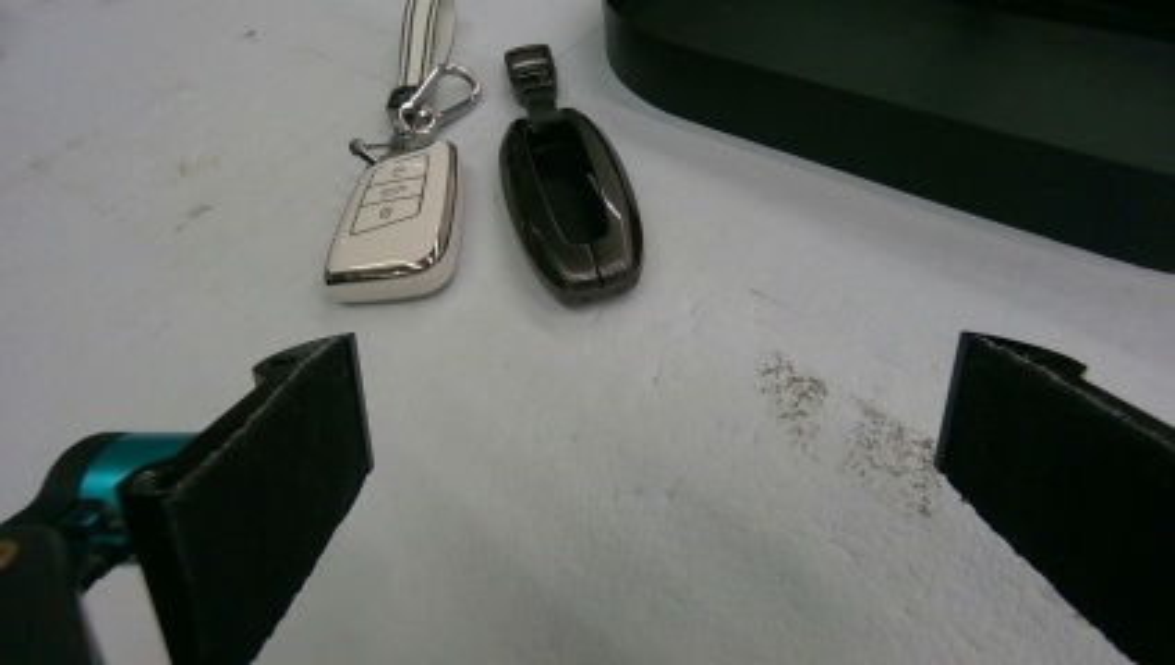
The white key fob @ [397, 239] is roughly 1.5 inches across.
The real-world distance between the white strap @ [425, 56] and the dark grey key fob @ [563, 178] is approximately 4.4 inches.
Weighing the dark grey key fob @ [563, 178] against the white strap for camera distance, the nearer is the dark grey key fob.
